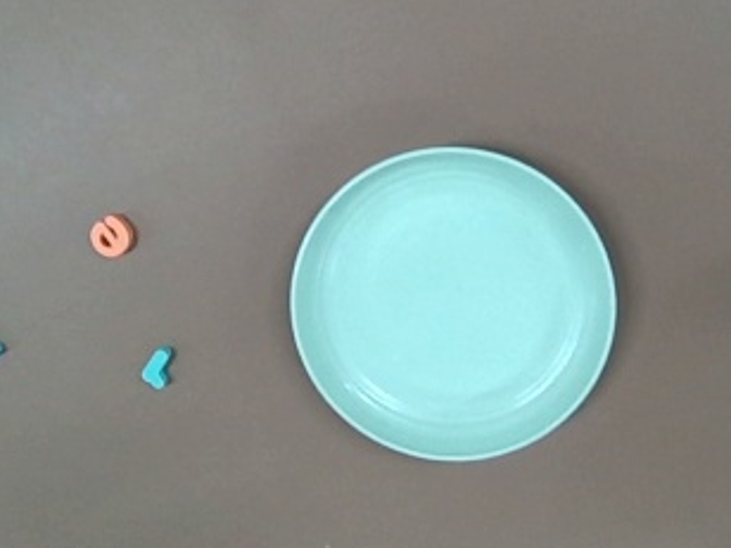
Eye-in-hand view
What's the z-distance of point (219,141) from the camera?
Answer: 58.3 centimeters
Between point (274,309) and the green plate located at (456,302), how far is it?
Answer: 11.9 centimeters
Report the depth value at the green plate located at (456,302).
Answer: 58.3 centimeters
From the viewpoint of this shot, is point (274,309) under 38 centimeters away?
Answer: nope
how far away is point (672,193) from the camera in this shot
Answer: 55.0 centimeters
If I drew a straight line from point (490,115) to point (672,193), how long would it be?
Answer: 12.1 centimeters
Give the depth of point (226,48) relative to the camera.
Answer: 56.9 centimeters
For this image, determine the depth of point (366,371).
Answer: 60.0 centimeters
